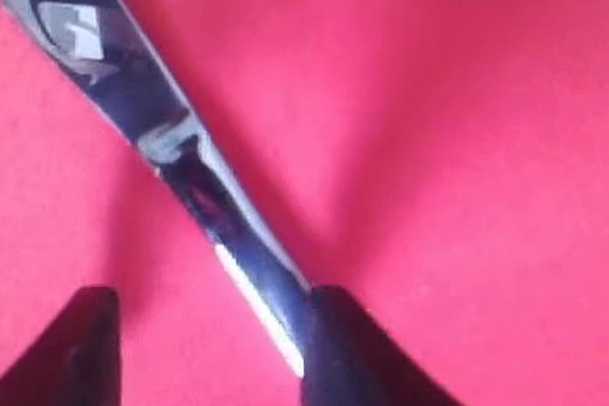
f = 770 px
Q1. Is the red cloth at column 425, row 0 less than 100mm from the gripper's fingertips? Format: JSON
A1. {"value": true}

